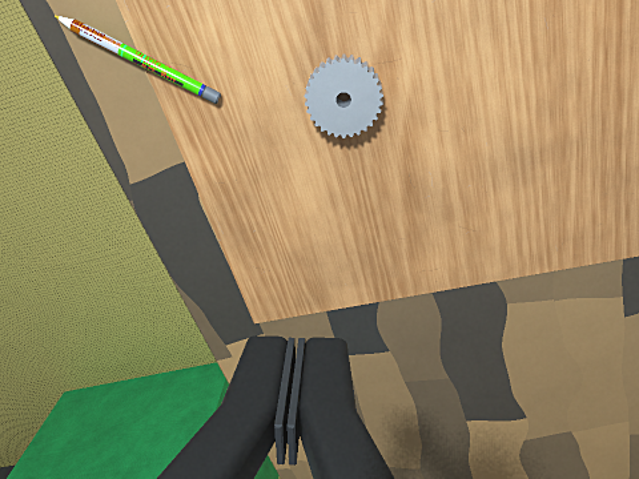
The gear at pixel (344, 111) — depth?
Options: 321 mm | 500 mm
321 mm
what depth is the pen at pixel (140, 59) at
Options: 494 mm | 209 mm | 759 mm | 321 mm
321 mm
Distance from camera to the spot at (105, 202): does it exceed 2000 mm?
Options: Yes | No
No
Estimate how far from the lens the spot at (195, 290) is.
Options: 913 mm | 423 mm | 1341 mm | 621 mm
423 mm
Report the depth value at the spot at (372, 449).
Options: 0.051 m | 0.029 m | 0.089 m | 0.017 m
0.089 m
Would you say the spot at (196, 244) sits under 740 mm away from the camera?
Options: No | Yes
Yes
